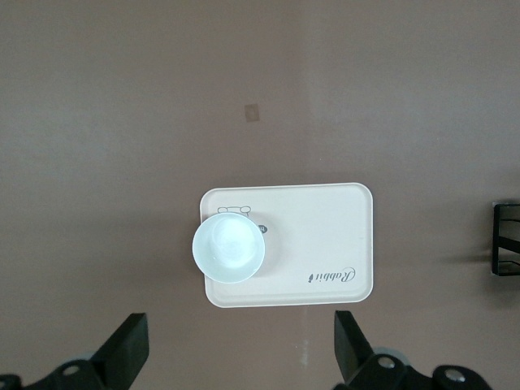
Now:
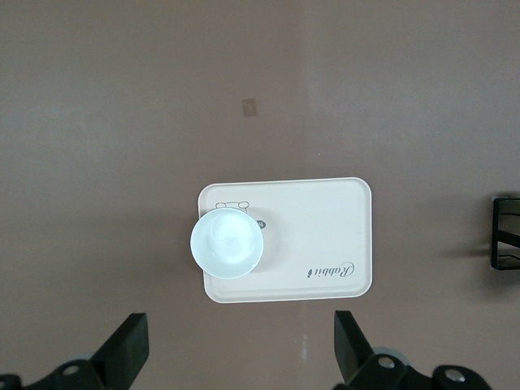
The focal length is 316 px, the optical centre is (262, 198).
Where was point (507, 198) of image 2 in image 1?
[508, 204]
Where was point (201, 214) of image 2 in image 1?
[202, 219]
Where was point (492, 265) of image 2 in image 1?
[493, 271]
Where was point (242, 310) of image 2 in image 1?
[243, 315]
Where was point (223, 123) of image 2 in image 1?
[226, 128]
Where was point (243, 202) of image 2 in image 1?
[245, 207]
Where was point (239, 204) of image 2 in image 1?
[241, 208]
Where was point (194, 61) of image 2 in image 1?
[197, 66]
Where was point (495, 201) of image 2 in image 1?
[495, 207]
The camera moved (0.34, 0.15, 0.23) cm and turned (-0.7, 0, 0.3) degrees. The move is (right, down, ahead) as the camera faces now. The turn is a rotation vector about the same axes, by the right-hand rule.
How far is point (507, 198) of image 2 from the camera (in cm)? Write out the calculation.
Same point in image 1: (508, 204)
Lens distortion: small
Corrected for the turn = (508, 204) rotated by (0.7, 0, -0.3) degrees = (508, 199)
Parallax in x = 508 - 507 = 1 px, too small to triangulate
Estimated depth ≈ 55.7 cm
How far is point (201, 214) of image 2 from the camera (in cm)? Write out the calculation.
Same point in image 1: (202, 219)
Lens distortion: small
Corrected for the turn = (202, 219) rotated by (0.7, 0, -0.3) degrees = (202, 215)
Parallax in x = 202 - 201 = 1 px, too small to triangulate
Estimated depth ≈ 56.5 cm
